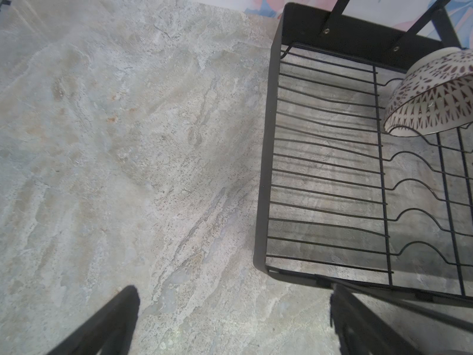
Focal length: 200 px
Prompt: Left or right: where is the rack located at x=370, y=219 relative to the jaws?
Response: Right, as far as I can tell.

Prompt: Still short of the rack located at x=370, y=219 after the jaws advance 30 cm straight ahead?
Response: no

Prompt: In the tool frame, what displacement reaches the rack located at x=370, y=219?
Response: Shift 17.0 cm right, 6.6 cm down and 13.9 cm forward.

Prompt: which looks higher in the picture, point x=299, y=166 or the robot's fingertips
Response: In the picture, point x=299, y=166 appears higher than the robot's fingertips.

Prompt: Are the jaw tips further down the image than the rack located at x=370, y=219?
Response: Yes.

